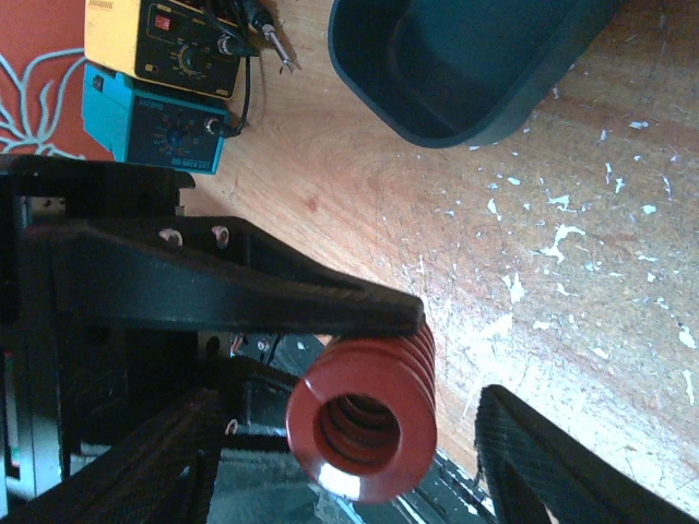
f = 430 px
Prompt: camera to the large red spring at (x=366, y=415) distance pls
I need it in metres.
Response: Estimated at 0.091 metres.

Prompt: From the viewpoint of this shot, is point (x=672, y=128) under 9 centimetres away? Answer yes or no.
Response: No.

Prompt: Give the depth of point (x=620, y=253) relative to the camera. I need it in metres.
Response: Estimated at 0.252 metres.

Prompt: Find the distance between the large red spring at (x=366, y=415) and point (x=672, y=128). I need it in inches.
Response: I get 9.9 inches.

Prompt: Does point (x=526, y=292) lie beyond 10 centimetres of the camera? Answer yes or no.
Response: Yes.

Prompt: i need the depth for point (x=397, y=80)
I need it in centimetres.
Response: The depth is 34.8 centimetres.

